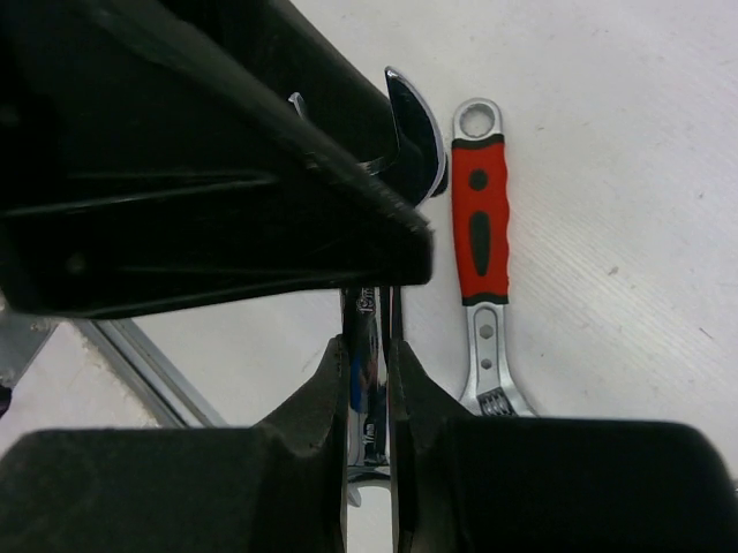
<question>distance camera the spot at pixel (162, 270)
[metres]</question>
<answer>Roughly 0.097 m from the viewpoint.</answer>
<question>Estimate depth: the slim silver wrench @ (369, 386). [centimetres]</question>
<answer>The depth is 14.1 cm.</answer>
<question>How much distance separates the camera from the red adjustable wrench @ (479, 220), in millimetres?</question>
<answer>Its depth is about 283 mm.</answer>
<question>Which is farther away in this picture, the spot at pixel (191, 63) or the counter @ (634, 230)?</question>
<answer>The counter @ (634, 230), I'd say.</answer>
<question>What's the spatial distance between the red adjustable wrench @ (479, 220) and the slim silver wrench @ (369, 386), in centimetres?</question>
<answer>Looks like 17.1 cm.</answer>
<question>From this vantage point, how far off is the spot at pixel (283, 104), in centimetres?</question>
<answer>Approximately 8.3 cm.</answer>
